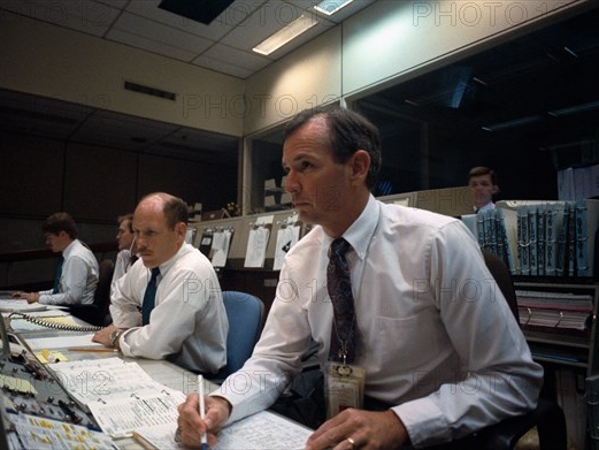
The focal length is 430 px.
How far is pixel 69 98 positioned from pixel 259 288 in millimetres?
2690

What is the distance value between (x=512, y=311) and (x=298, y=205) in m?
0.58

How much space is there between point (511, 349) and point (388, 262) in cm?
32

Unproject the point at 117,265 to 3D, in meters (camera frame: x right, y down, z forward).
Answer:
(-1.50, 0.33, 3.52)

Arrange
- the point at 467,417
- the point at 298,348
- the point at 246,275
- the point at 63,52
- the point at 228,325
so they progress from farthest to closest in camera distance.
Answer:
the point at 63,52
the point at 246,275
the point at 228,325
the point at 298,348
the point at 467,417

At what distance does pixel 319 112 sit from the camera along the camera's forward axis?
1.13 m

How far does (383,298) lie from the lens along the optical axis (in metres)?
1.04

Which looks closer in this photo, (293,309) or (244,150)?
(293,309)

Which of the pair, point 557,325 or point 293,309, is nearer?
point 293,309

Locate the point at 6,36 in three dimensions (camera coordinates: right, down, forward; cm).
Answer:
(-260, -167, 377)

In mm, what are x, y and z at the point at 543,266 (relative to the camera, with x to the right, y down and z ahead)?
(1029, 175, 1817)

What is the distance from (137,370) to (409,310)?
80 centimetres

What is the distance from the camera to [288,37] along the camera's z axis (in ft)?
13.6

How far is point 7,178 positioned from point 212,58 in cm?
278

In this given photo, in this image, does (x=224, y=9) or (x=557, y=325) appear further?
(x=224, y=9)

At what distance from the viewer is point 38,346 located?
1.49 m

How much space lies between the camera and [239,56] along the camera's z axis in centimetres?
449

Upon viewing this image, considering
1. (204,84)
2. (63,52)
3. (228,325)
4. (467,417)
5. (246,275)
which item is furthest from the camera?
(204,84)

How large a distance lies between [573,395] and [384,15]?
3.01m

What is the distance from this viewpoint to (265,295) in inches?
121

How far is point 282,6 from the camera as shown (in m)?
3.60

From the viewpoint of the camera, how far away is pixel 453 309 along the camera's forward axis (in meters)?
0.95

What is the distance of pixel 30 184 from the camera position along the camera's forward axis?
5060 mm
